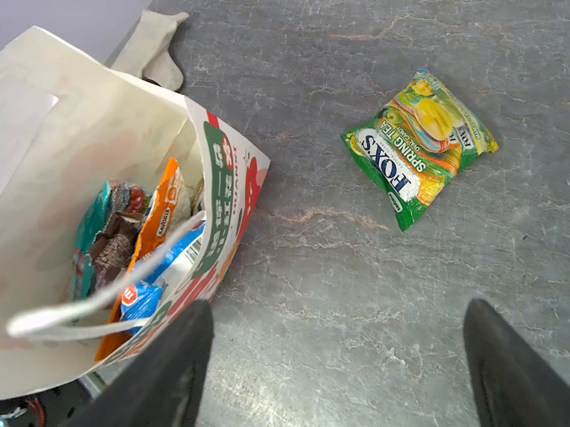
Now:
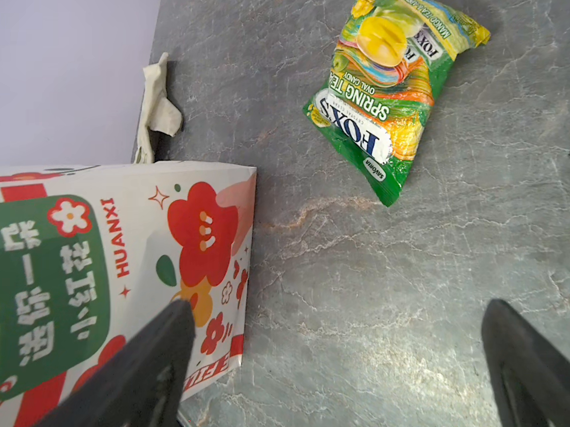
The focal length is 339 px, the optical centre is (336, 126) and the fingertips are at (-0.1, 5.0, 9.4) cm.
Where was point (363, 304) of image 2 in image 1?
[349, 299]
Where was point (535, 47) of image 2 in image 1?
[518, 168]
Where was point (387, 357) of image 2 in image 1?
[362, 342]
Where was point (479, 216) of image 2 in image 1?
[459, 258]
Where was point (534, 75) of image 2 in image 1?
[514, 184]
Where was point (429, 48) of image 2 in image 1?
[465, 140]
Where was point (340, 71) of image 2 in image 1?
[393, 124]
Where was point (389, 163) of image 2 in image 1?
[410, 202]
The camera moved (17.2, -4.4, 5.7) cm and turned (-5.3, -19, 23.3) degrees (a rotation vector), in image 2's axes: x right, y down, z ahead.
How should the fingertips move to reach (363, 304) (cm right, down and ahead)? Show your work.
In image 1: (349, 299)
Lens distortion: small
Corrected for the turn = (349, 299) rotated by (5.3, 19, -23.3) degrees = (529, 234)
Shift in x = 529 - 363 = 166 px
Pixels from centre = 529 - 336 = 193 px
Depth = (focal length * move right - pixels from centre * move ahead) / shift = (339 * 17.2 - 193 * 5.7) / 166 = (5830.8 - 1100.1) / 166 = 4730.7 / 166 = 28.5 cm
Right of the camera ≈ 2.2 cm
Down from the camera ≈ 14.1 cm
From the fingertips = (right, down, depth) - fingertips = (2.2, 14.1, 28.5) - (-0.1, 5.0, 9.4) = (2.3, 9.1, 19.1) cm
Would the fingertips close on that exact spot? no
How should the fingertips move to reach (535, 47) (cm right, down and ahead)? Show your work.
In image 1: (518, 168)
Lens distortion: small
Corrected for the turn = (518, 168) rotated by (5.3, 19, -23.3) degrees = (696, 19)
Shift in x = 696 - 535 = 161 px
Pixels from centre = 696 - 336 = 360 px
Depth = (focal length * move right - pixels from centre * move ahead) / shift = (339 * 17.2 - 360 * 5.7) / 161 = (5830.8 - 2052) / 161 = 3778.8 / 161 = 23.5 cm
Right of the camera ≈ 13.7 cm
Down from the camera ≈ -5.1 cm
From the fingertips = (right, down, depth) - fingertips = (13.7, -5.1, 23.5) - (-0.1, 5.0, 9.4) = (13.8, -10.1, 14.1) cm
Would the fingertips close on that exact spot? no
